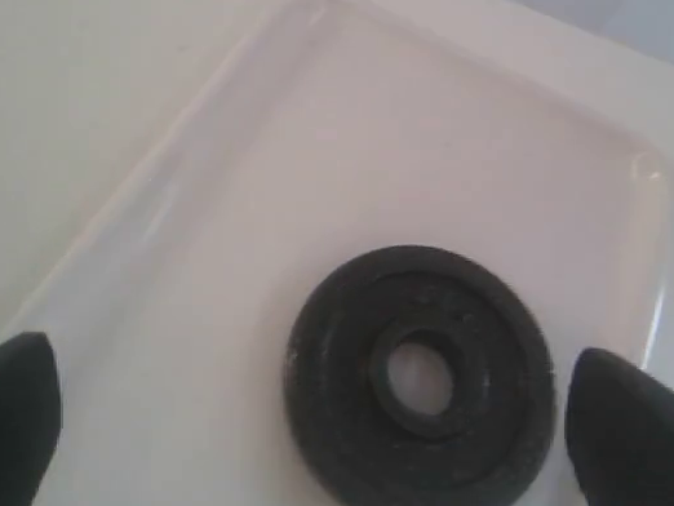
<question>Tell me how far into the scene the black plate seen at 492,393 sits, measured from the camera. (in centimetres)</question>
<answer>about 21.2 centimetres</answer>
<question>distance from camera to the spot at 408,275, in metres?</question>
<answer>about 0.225 metres</answer>
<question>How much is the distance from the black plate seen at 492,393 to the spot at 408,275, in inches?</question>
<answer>about 1.9 inches</answer>
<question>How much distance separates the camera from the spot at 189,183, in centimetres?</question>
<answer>about 24.7 centimetres</answer>
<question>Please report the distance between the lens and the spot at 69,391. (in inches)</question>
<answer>about 8.1 inches</answer>
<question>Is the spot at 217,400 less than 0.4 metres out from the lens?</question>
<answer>yes</answer>
